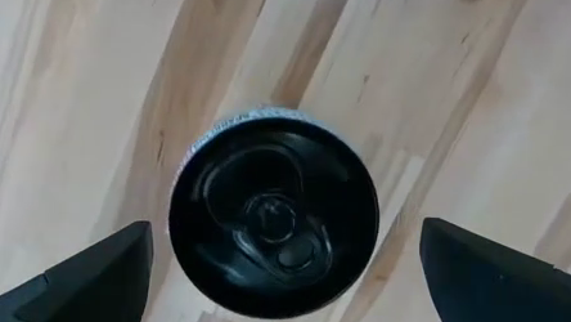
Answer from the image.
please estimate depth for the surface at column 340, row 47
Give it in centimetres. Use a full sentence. The surface at column 340, row 47 lies at roughly 25.4 cm from the camera.
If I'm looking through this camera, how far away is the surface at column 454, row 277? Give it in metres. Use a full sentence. The surface at column 454, row 277 has a depth from the camera of 0.093 m.
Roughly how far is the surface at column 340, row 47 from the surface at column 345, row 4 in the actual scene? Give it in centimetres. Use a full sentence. A straight line from the surface at column 340, row 47 to the surface at column 345, row 4 would be 2.4 cm long.
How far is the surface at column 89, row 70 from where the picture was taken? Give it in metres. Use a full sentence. Looking through the camera, the surface at column 89, row 70 is about 0.244 m away.
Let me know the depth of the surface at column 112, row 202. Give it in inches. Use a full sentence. The surface at column 112, row 202 lies at roughly 10.2 in from the camera.
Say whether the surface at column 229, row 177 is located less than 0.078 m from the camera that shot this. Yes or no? no
